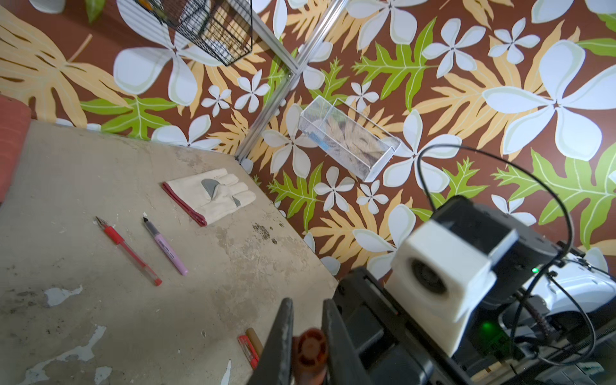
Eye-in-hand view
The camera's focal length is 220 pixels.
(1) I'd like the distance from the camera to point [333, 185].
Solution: 29.4 inches.
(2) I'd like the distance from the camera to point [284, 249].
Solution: 23.9 inches.
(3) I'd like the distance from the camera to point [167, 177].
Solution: 19.7 inches.
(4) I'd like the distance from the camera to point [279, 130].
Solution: 33.1 inches.
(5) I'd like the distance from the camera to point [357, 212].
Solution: 28.1 inches.
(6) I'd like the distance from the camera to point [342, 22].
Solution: 28.7 inches.
